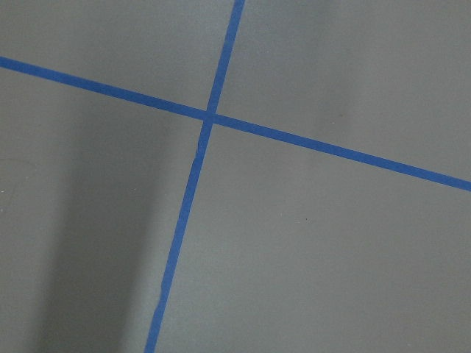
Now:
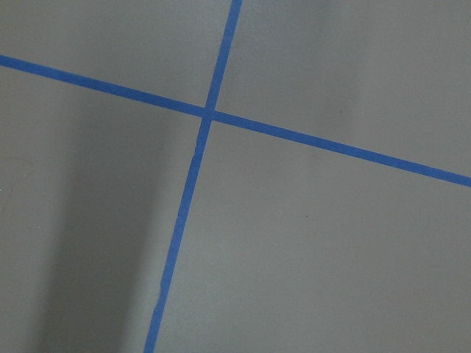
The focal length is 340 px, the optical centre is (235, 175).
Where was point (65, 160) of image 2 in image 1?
[67, 162]
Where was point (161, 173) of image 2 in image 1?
[162, 175]
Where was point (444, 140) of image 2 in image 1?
[443, 144]
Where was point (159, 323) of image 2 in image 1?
[159, 324]
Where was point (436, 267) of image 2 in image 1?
[434, 270]
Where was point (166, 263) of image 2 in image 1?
[167, 265]
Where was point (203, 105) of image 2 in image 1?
[204, 108]
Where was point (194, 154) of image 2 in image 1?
[195, 156]
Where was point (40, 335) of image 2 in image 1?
[41, 336]
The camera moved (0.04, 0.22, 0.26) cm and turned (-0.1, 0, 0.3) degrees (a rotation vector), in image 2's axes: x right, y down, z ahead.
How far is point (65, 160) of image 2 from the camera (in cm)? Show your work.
In image 1: (67, 162)
Lens distortion: small
With the camera's turn undone = (67, 162) rotated by (0.1, 0, -0.3) degrees = (67, 162)
Parallax in x = 67 - 65 = 2 px, too small to triangulate
Estimated depth ~ 33.9 cm
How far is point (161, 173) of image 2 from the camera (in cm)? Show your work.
In image 1: (162, 175)
Lens distortion: small
With the camera's turn undone = (162, 175) rotated by (0.1, 0, -0.3) degrees = (162, 175)
Parallax in y = 175 - 173 = 2 px, too small to triangulate
Estimated depth ~ 34.8 cm
